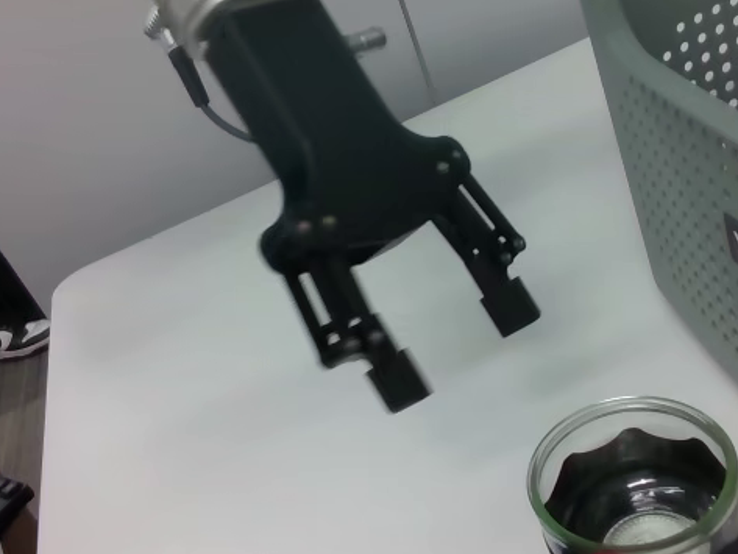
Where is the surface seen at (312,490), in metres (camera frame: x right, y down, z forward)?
(-0.027, 0.103, 0.460)

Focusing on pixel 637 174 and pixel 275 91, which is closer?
pixel 275 91

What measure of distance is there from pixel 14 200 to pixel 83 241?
63 mm

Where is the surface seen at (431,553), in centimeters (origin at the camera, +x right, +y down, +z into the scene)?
(2.7, 11.8, 40.4)

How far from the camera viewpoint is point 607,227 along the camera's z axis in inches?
21.62

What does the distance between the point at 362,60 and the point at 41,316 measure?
1513 millimetres

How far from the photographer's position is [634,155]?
0.424 m

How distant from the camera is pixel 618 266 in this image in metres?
0.516

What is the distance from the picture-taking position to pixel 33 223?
79.8 centimetres

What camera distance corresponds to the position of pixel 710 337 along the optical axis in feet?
1.380

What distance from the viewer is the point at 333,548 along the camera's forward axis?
1.399 feet

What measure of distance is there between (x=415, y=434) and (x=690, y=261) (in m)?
0.156

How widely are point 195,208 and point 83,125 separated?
0.112 meters

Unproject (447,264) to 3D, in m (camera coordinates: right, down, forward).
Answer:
(0.048, -0.008, 0.576)

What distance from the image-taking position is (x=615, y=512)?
37.9 centimetres

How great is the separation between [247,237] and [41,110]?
0.661ft

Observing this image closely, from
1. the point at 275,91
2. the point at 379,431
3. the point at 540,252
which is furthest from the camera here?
the point at 540,252

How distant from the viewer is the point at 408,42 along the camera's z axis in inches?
30.53

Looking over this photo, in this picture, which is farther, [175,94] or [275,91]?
[175,94]

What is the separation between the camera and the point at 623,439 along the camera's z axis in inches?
14.69

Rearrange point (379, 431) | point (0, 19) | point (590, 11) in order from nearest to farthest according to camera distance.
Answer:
point (590, 11) < point (379, 431) < point (0, 19)

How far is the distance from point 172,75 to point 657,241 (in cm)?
44.7

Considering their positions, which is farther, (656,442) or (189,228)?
(189,228)
